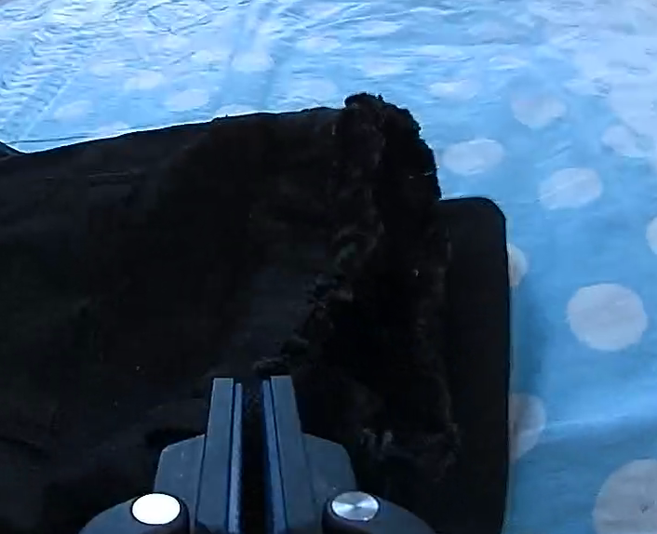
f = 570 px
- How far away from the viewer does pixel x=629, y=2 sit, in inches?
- About 18.3 inches from the camera.
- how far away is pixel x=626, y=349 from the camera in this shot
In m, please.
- 0.185 metres.
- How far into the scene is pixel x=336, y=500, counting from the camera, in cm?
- 8.1 centimetres or so.
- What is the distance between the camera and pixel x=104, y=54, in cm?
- It's roughly 43.6 centimetres from the lens.
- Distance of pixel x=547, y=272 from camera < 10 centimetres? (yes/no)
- no
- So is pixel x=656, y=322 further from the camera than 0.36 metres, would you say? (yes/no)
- no
